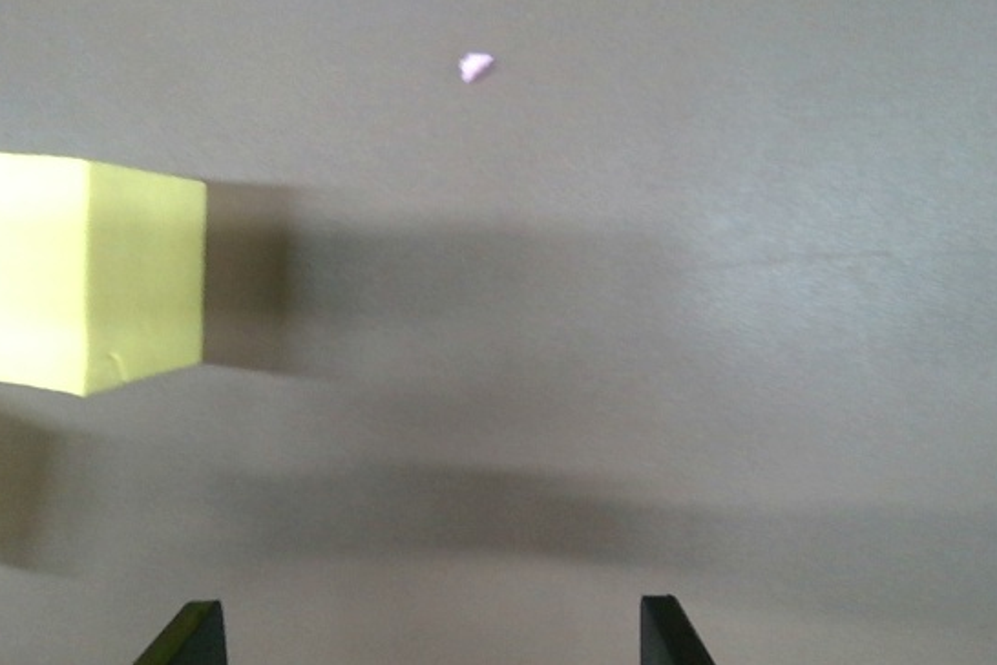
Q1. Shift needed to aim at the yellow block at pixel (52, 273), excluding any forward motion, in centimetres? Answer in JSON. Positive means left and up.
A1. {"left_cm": 10.5, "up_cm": 7.7}

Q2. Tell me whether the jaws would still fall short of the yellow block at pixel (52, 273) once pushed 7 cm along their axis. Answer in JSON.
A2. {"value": false}

